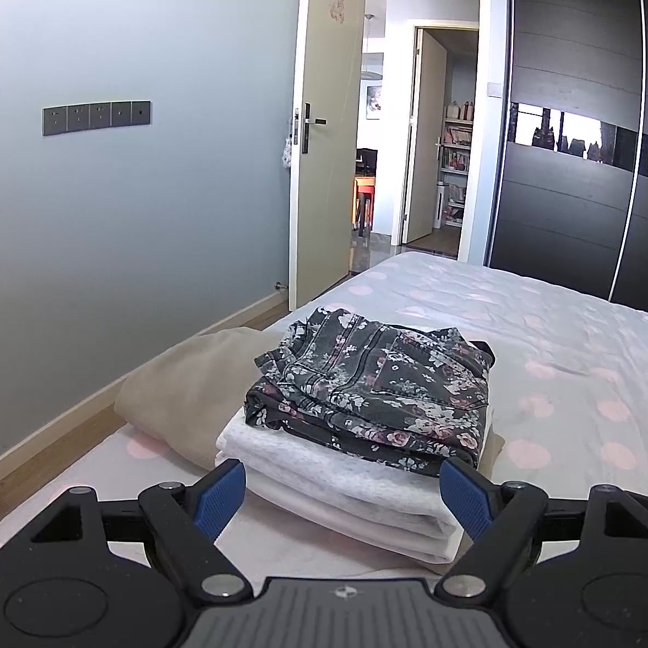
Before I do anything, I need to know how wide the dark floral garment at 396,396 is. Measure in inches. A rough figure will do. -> 10 inches
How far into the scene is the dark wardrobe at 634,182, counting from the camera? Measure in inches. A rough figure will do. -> 64 inches
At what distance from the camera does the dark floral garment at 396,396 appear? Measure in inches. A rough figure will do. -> 15 inches
